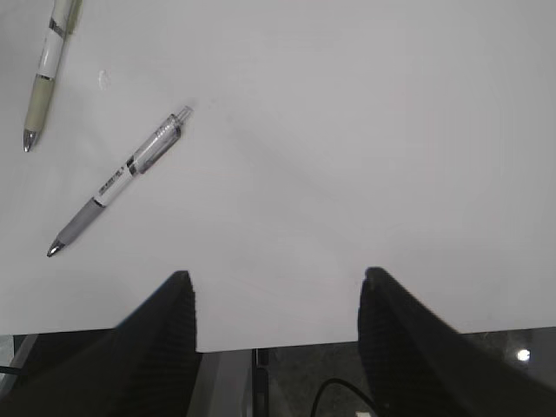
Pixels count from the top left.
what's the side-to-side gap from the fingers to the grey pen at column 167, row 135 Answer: left: 3.0 inches
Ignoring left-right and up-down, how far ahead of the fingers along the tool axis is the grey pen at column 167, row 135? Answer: 8.0 inches
